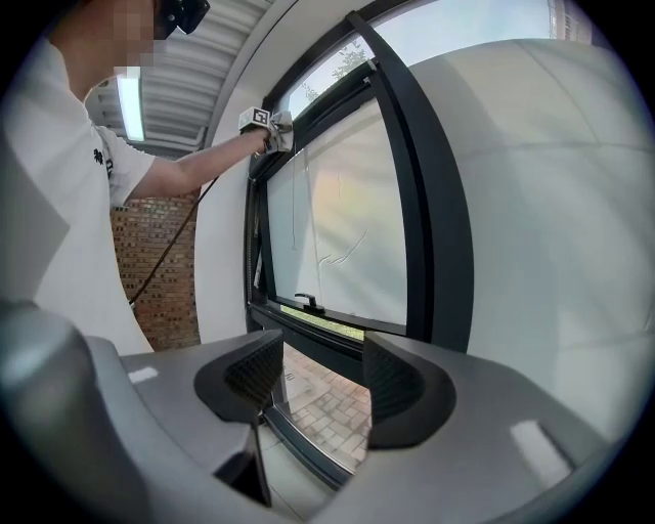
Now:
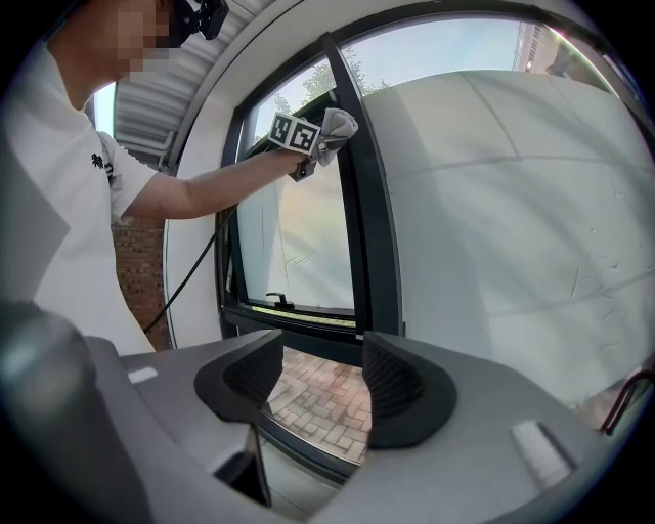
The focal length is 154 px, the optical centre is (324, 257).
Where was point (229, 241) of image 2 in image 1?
[259, 234]
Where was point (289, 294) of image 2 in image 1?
[320, 297]
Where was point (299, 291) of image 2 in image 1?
[332, 294]
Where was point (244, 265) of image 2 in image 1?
[273, 261]
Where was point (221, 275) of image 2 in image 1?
[249, 270]
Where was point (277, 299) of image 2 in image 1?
[307, 301]
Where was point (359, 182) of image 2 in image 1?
[420, 158]
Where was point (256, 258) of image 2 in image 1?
[286, 254]
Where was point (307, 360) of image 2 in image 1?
hidden
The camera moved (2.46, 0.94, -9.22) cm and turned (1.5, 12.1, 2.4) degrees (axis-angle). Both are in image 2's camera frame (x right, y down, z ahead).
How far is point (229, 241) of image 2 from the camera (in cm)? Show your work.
Match in image 1: (259, 234)
Lens distortion: too large to triangulate
Estimated depth ≈ 82.5 cm
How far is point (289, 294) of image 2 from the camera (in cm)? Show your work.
Match in image 1: (320, 297)
Lens distortion: small
With the camera's turn undone = (320, 297) rotated by (-1.5, -12.1, -2.4) degrees = (288, 303)
Parallax in y = 303 - 294 = 9 px, too small to triangulate
Estimated depth ≈ 66.4 cm
